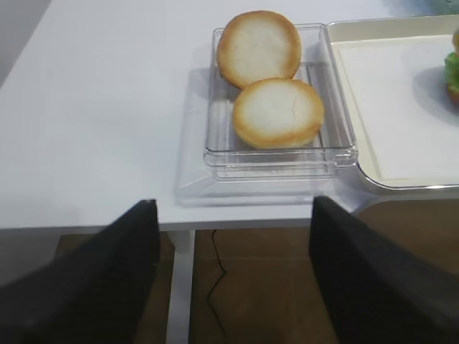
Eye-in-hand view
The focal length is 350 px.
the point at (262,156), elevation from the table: 0.048 m
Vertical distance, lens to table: 0.292 m
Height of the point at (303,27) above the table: 0.037 m
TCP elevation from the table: 0.179 m
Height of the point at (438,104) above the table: 0.000 m
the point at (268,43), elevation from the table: 0.050 m
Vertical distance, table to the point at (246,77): 0.029 m
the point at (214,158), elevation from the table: 0.048 m
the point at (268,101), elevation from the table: 0.036 m
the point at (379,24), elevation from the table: 0.024 m
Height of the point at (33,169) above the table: 0.000 m
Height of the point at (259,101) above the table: 0.036 m
